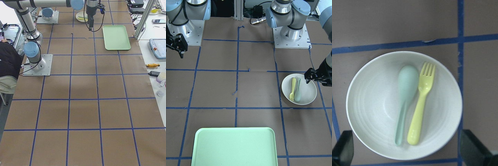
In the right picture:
Query: For my lab report, what is the width of the plate at (373,110)?
Result: 19.9 centimeters
